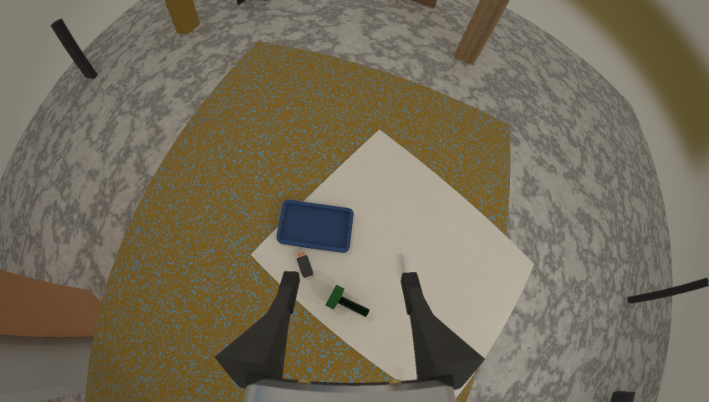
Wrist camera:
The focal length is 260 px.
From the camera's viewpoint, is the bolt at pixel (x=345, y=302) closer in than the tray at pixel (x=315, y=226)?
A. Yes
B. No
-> A
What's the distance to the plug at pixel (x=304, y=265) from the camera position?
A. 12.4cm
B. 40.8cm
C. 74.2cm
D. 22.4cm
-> B
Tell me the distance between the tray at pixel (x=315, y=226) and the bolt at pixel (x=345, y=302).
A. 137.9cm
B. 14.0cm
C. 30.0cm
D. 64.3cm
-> B
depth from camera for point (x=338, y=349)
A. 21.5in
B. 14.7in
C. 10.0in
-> B
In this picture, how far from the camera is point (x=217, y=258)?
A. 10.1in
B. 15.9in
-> B
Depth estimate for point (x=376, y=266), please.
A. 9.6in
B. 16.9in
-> B
